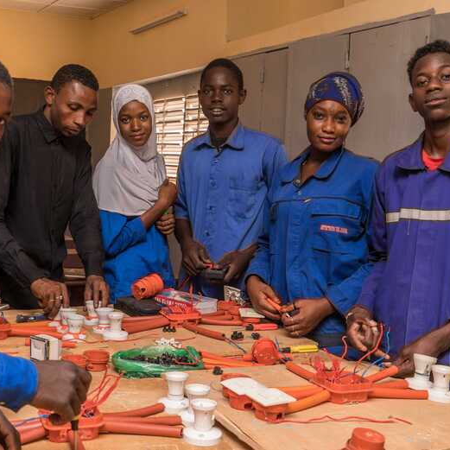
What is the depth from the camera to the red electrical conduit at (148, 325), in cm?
240.2
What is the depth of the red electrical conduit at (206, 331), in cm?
235.9
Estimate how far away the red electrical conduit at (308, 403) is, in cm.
163.9
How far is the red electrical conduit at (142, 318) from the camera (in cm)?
245.3
